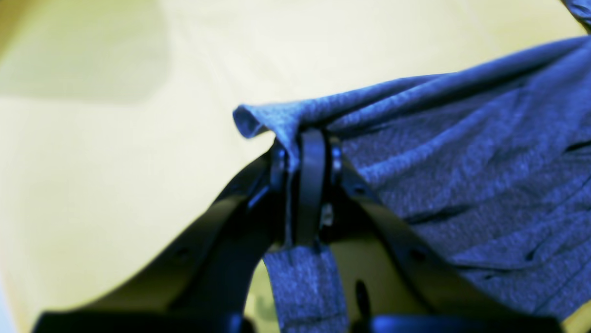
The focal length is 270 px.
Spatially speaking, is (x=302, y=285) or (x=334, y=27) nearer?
(x=302, y=285)

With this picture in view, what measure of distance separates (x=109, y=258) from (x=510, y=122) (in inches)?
13.47

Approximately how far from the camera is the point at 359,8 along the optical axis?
0.272 m

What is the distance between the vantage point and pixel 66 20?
10.10 inches

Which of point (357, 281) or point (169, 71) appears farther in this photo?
point (169, 71)

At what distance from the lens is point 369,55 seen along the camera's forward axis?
25.8 centimetres

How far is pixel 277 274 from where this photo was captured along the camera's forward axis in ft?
0.633

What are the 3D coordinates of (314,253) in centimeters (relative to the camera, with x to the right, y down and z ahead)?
(1.4, 6.3, 19.2)

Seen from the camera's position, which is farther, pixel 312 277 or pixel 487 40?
pixel 487 40

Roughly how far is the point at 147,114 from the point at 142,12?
0.108 meters

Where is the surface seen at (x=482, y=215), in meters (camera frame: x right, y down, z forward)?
(0.148, 0.039, 0.202)

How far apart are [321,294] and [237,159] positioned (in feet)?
0.412

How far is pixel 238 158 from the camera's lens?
230mm

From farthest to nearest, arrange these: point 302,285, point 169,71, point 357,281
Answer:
1. point 169,71
2. point 302,285
3. point 357,281

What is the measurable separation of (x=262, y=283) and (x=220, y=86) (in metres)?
0.172

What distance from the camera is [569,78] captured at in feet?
0.751

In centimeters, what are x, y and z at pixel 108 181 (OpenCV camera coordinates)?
(-15.3, 1.2, 22.2)

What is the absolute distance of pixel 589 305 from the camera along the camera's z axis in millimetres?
206

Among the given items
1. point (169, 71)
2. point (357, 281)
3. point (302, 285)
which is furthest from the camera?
point (169, 71)

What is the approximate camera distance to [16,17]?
0.256 metres

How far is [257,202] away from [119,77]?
0.233 meters

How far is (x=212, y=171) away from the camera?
0.227m

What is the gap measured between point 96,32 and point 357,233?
0.306 m
